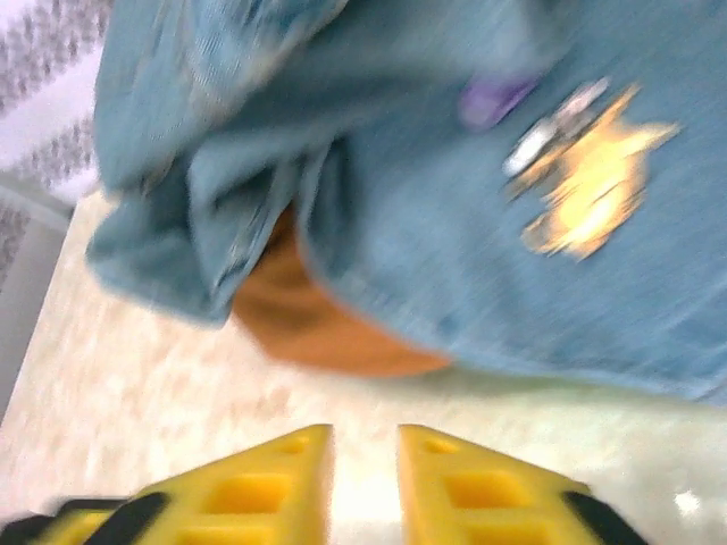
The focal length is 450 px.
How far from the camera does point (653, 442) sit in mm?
265

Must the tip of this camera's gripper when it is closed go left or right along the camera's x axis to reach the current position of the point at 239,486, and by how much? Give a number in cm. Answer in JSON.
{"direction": "left", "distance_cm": 2.0}

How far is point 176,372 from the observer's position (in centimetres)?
50.1

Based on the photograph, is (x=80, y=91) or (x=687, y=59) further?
(x=80, y=91)

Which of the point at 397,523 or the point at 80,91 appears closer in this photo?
the point at 397,523

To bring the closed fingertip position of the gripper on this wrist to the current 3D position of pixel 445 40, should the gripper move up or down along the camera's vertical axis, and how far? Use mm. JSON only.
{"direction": "up", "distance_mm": 107}

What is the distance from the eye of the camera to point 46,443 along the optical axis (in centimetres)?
57.3

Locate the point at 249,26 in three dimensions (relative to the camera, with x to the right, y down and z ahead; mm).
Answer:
(-34, -74, 131)

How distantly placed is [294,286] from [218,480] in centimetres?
19.7

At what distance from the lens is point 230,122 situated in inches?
6.41

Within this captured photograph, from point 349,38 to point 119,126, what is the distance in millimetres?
122

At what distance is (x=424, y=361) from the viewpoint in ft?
0.748

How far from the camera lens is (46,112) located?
667mm

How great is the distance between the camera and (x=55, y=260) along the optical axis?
845 mm

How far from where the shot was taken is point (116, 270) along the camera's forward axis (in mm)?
245

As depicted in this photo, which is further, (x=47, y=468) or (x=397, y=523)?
(x=47, y=468)

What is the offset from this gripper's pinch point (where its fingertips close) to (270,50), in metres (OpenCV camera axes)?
(-0.028, -0.103, 0.039)

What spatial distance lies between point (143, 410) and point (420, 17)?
0.510 m

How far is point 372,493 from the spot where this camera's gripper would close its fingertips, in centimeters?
27.6

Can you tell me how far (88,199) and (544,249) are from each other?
86.4 centimetres

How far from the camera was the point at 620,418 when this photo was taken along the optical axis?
27.8cm

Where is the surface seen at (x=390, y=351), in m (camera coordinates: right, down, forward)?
(0.014, 0.039, 0.235)

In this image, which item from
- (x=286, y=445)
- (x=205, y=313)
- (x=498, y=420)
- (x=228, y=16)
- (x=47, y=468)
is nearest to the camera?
(x=286, y=445)

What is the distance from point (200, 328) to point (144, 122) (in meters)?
0.361

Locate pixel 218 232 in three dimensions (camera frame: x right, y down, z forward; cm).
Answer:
(-7.2, -2.2, 22.1)

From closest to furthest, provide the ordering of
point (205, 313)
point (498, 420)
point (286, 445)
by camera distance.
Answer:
point (286, 445)
point (205, 313)
point (498, 420)

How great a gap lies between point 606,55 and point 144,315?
576 mm
